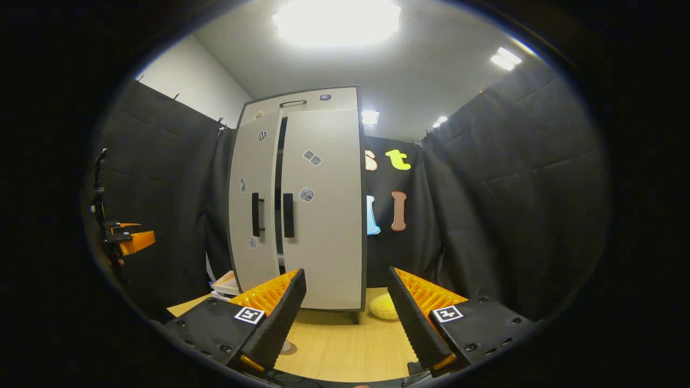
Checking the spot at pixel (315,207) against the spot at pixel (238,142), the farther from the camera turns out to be the spot at pixel (238,142).
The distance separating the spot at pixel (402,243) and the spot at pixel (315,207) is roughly 88.7 centimeters.
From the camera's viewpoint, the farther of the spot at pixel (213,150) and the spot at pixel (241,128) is the spot at pixel (213,150).
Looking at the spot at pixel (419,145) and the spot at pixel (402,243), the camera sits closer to the spot at pixel (402,243).
